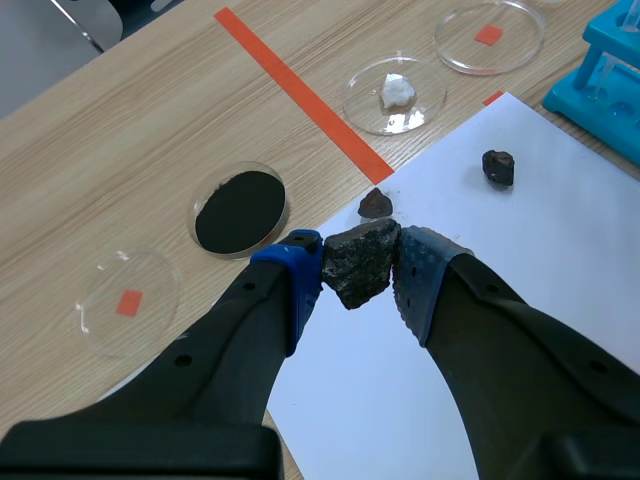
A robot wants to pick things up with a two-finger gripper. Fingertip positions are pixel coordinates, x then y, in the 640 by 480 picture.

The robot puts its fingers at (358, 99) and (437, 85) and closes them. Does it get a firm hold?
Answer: Yes

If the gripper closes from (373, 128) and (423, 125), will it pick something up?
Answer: No

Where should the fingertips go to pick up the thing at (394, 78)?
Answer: [[369, 97], [426, 89]]

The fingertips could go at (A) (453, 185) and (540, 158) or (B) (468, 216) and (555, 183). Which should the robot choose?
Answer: A

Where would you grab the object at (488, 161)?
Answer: [[473, 183], [522, 162]]

